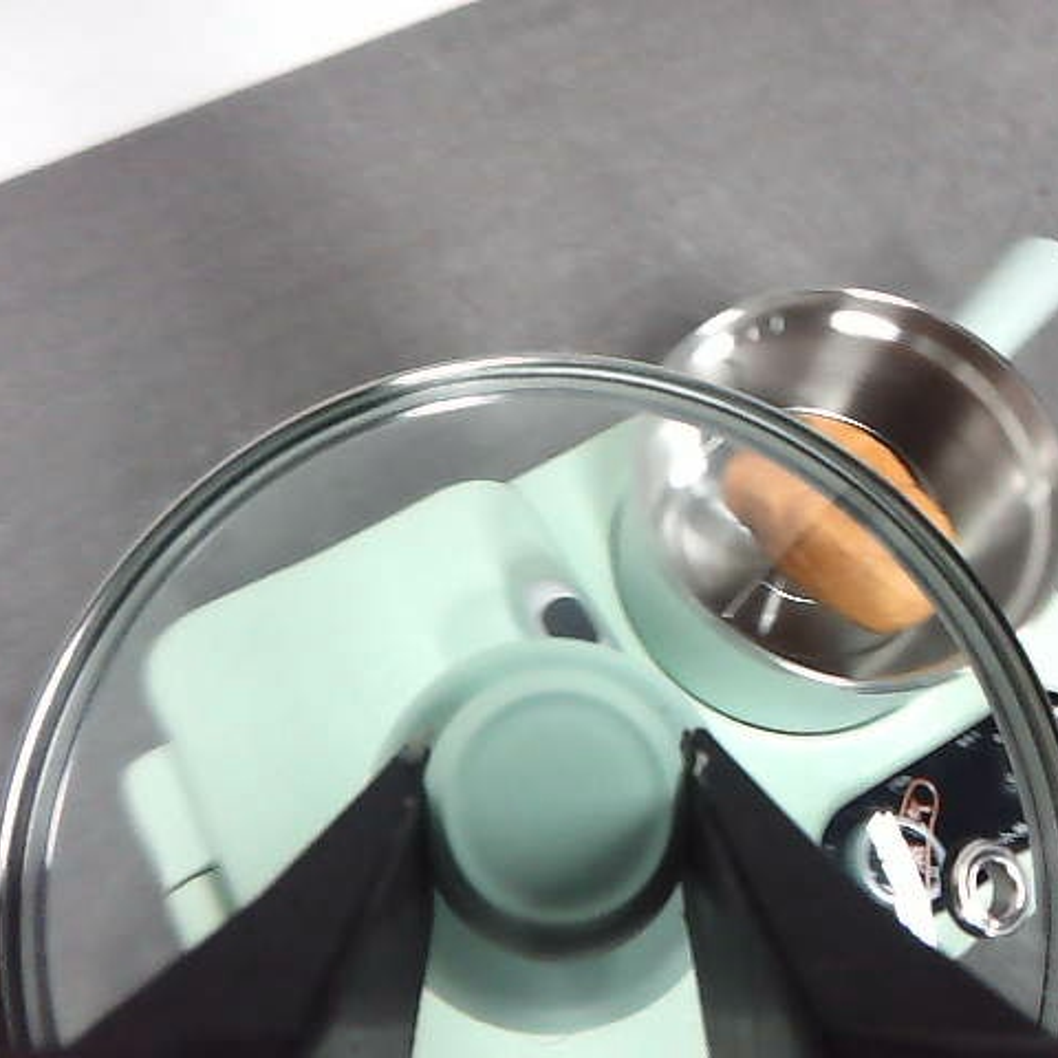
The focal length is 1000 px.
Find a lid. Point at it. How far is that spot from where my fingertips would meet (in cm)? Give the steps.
Where the fingertips would meet: pixel (564, 770), depth ≈ 12.3 cm
Lid: pixel (411, 571), depth ≈ 39.5 cm
Ahead = object depth - fingertip depth = 39.5 - 12.3 = 27.2 cm
Right of the fingertips ≈ -5.8 cm
Down from the fingertips ≈ -1.3 cm
Straight-line distance = √(ahead² + right² + down²) = √(27.2² + (-5.8)² + (-1.3)²) = 27.8 cm
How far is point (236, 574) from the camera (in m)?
0.479
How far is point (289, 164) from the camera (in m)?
0.572
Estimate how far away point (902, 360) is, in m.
0.397
